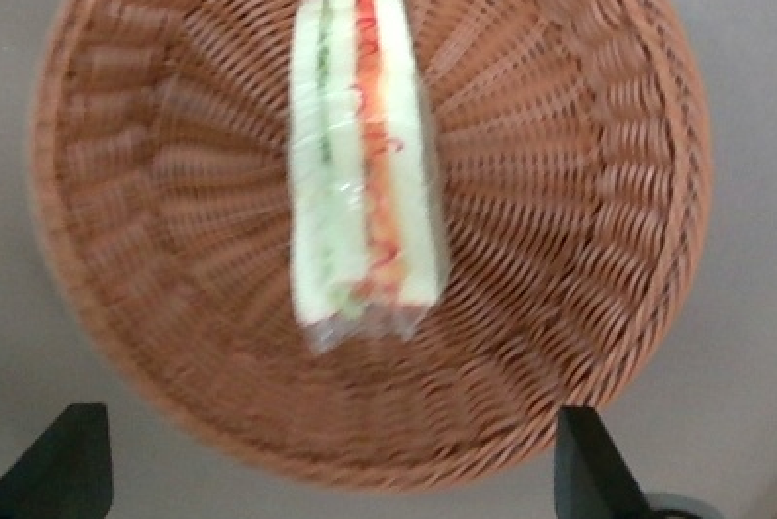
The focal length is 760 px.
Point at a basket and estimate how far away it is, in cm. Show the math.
Position in the image: (623, 87)
Endpoints: (32, 155), (709, 155)
Apparent size = 709 − 32 = 677 px
Real size ≈ 28.8 cm
Distance = focal length × real size / apparent size = 760 × 28.8 / 677 = 32.3 cm
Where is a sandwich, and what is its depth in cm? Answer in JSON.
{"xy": [363, 165], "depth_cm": 27.6}
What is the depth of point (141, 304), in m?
0.37
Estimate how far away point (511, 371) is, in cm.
36.3
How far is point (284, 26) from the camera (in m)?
0.35
